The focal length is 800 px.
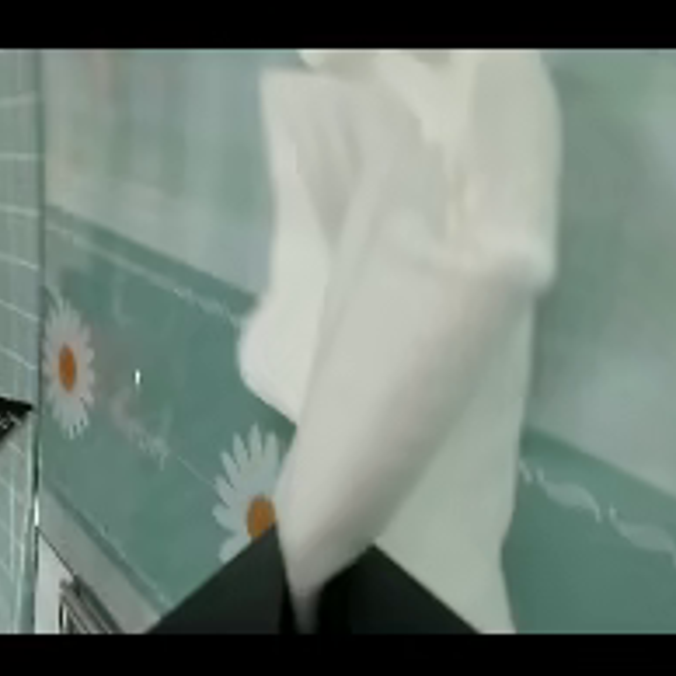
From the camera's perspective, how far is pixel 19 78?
30.41 inches

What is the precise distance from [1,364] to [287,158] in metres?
0.606

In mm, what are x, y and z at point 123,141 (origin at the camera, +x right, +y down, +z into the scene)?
(-162, -149, 607)

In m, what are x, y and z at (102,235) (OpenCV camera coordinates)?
(-0.194, -0.085, 0.657)

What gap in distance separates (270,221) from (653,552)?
0.275 metres

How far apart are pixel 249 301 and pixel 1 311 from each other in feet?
1.675

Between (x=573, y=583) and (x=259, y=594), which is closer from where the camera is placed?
(x=259, y=594)

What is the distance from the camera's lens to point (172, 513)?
60.0cm

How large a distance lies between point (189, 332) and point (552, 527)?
0.309 metres

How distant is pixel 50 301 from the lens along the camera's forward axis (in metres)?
0.765

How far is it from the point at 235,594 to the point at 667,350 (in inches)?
7.92

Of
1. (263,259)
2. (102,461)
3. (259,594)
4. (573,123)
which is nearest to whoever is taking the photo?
(259,594)

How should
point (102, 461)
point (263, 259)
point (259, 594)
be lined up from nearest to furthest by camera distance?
point (259, 594)
point (263, 259)
point (102, 461)

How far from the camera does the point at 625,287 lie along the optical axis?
29.7 cm

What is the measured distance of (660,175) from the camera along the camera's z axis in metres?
0.281

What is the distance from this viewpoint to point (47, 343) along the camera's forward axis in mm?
785

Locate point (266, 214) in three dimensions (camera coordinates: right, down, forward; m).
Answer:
(-0.042, -0.072, 0.470)

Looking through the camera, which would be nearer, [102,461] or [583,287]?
[583,287]

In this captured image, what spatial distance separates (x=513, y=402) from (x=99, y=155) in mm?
447

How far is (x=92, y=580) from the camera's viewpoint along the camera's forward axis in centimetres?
73.3

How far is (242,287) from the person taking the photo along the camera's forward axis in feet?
1.638

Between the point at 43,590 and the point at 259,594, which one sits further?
the point at 43,590

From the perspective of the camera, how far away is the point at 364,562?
6.44 inches
